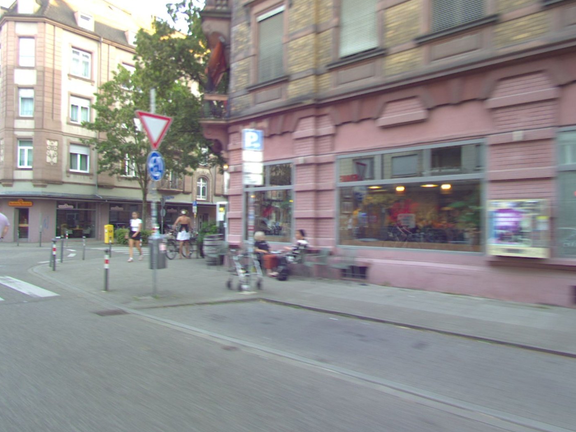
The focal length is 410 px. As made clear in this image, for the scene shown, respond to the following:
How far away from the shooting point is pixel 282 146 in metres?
11.4

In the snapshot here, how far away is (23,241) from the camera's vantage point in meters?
28.6

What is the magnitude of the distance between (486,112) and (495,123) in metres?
0.31

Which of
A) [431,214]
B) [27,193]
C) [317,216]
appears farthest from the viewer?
[27,193]

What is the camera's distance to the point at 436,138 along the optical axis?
871 cm

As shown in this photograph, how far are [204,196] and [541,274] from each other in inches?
1372

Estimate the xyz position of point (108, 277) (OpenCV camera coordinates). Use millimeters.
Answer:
(-4867, 1627, 11107)

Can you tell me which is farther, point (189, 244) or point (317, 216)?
point (189, 244)

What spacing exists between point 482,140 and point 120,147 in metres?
24.4

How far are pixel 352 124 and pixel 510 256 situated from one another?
458cm

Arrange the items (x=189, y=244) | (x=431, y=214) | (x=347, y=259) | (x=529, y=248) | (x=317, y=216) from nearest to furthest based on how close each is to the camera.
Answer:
1. (x=529, y=248)
2. (x=347, y=259)
3. (x=317, y=216)
4. (x=431, y=214)
5. (x=189, y=244)

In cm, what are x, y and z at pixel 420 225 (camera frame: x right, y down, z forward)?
(385, 27, 1200)

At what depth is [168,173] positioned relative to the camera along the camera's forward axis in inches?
1274

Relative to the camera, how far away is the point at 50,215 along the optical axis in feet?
94.7

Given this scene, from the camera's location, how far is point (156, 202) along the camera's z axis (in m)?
35.3

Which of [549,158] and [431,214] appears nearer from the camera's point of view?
[549,158]

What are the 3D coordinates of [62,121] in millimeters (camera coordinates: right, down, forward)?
(-16477, -6681, 29683)

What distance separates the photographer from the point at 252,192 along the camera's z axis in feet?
41.1

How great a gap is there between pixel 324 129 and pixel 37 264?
11849 mm

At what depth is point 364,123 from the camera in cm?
988

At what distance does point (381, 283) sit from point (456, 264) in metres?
1.70

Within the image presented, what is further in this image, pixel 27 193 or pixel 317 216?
pixel 27 193

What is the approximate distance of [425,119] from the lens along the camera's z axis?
8857 mm
